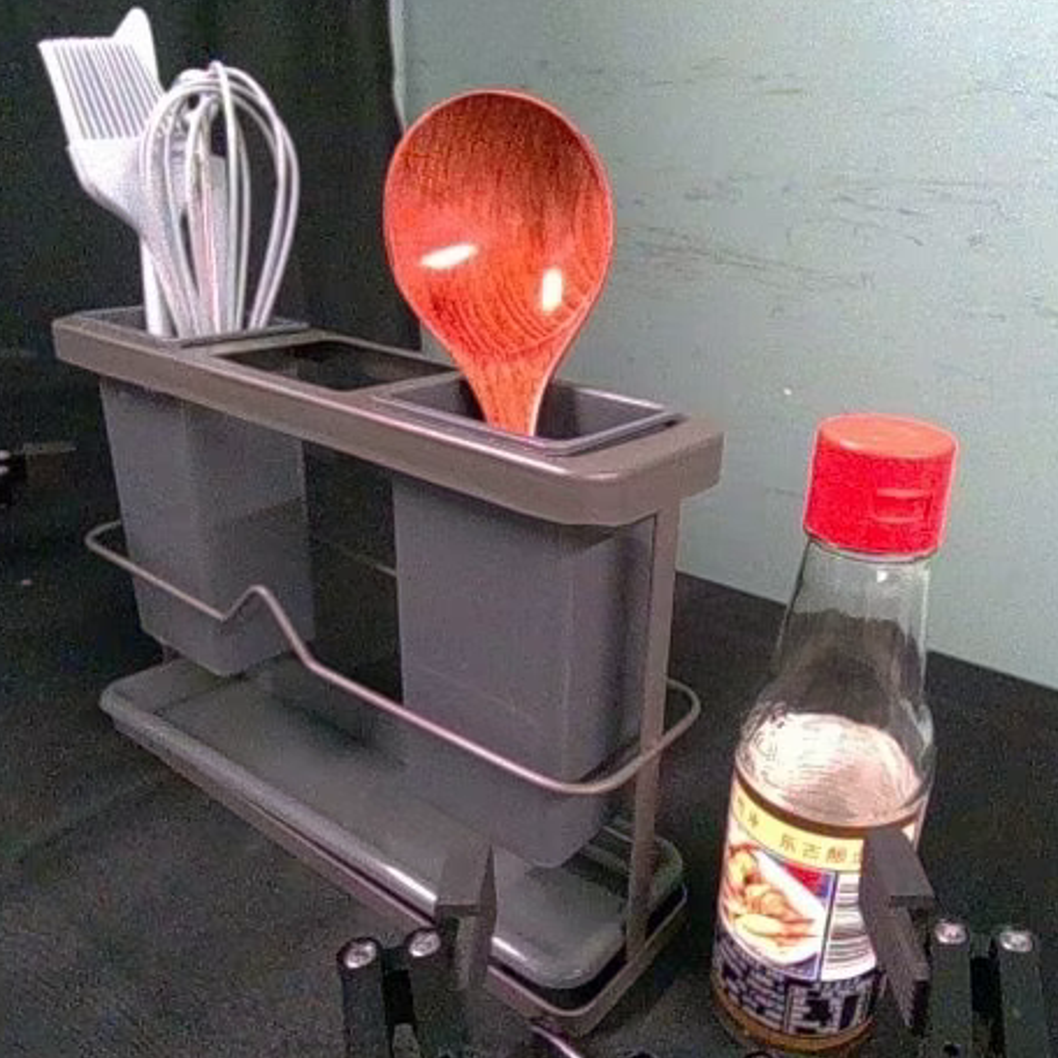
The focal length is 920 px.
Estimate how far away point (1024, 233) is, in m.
0.648
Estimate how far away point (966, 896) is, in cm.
31.1
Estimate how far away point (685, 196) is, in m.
0.778
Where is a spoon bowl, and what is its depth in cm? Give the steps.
Pixel: (495, 186)
Edge pixels: (390, 262), (609, 262)
Span in pixels = 609 − 390 = 219 px
Real span ≈ 5.8 cm
Depth = focal length × real span ÷ span in pixels = 920 × 5.8 ÷ 219 = 24.4 cm
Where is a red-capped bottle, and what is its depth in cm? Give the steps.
Pixel: (836, 750)
Edge pixels: (745, 720), (934, 746)
Span in pixels = √((934 − 745)² + (746 − 720)²) = 191 px
Real span ≈ 4.4 cm
Depth = focal length × real span ÷ span in pixels = 920 × 4.4 ÷ 191 = 21.2 cm
